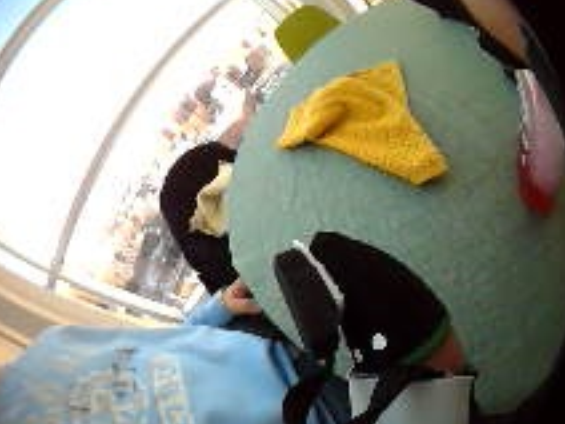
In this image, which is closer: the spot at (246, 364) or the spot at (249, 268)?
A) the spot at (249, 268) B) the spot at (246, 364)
B
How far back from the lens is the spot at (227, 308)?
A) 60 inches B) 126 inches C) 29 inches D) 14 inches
D
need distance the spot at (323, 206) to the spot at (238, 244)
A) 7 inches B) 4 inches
A
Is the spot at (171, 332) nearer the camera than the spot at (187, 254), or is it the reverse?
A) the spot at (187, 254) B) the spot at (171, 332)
B
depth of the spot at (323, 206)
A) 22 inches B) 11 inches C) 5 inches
B
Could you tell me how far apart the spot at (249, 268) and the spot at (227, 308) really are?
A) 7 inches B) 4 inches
B
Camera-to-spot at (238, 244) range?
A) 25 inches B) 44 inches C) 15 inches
C
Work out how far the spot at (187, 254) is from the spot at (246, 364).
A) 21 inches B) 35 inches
A
